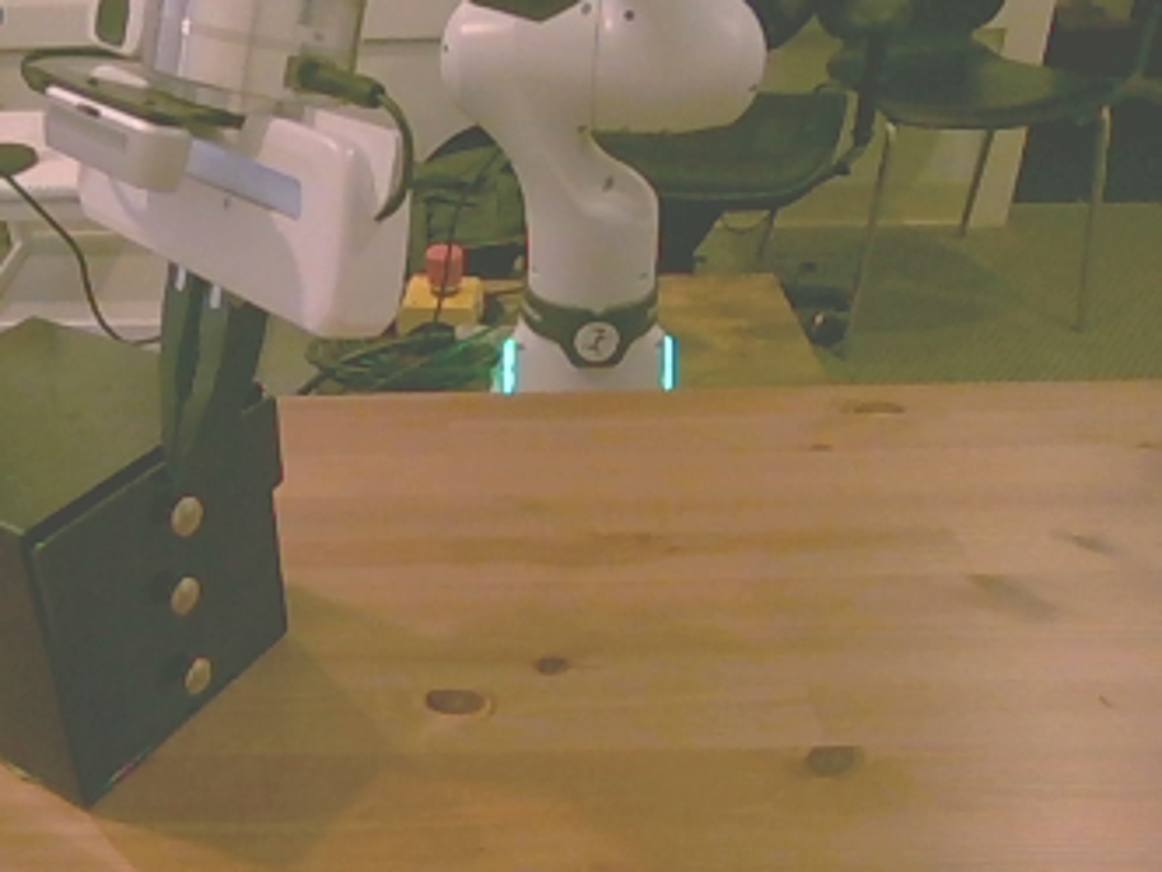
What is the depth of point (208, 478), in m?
0.62
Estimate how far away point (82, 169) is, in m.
0.63
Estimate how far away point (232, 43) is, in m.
0.52
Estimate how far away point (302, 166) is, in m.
0.52
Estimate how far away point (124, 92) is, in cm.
59.3
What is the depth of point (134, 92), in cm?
57.9
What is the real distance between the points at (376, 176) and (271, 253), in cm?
5.6
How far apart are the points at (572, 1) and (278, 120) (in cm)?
15.5
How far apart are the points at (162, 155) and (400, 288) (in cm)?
13.7
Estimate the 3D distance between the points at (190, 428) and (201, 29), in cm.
17.0
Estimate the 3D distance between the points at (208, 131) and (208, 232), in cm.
4.3
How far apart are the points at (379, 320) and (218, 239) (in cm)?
8.4
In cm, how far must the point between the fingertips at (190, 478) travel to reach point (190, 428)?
3.2
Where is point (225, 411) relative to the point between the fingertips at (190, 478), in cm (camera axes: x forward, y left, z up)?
-2.1, -1.9, 2.9
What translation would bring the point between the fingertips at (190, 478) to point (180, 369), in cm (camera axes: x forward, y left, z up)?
-2.2, 0.1, 4.8
